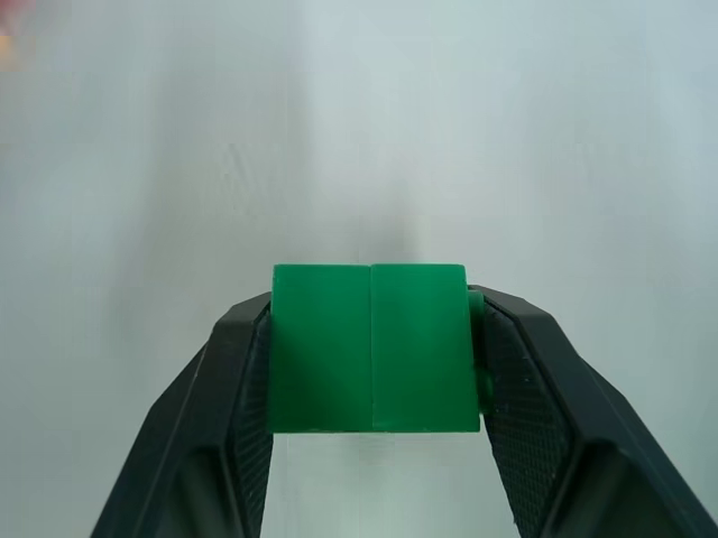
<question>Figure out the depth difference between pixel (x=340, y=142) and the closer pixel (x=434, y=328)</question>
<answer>Around 8.5 centimetres.</answer>
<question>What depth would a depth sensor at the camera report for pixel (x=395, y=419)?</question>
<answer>Around 7.8 centimetres.</answer>
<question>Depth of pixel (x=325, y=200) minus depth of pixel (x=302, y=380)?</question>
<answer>Around 7.9 centimetres.</answer>
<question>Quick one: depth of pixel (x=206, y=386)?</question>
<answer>Around 6.5 centimetres.</answer>
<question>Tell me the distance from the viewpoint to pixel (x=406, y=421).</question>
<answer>Around 7.7 centimetres.</answer>
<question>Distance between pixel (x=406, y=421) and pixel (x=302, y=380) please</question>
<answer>Around 2.0 centimetres.</answer>
